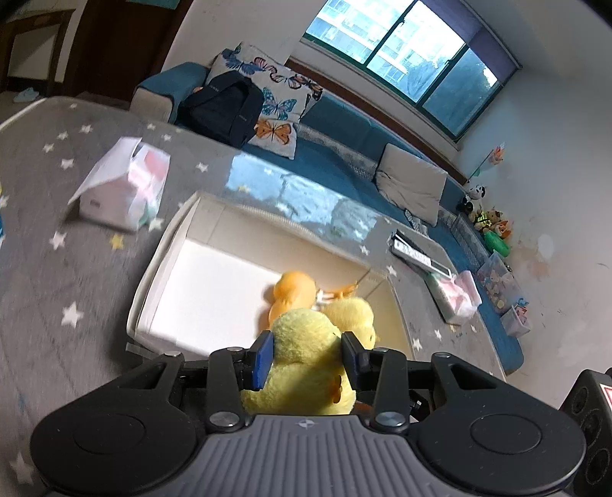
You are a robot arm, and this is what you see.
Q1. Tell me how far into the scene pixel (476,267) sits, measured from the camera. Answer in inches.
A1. About 76.5 in from the camera.

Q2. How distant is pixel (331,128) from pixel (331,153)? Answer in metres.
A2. Straight line: 0.176 m.

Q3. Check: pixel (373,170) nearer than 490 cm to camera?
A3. Yes

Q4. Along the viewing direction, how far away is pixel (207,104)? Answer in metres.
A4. Looks like 1.073 m.

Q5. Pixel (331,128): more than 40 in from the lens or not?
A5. Yes

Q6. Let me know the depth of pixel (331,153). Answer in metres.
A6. About 1.853 m.

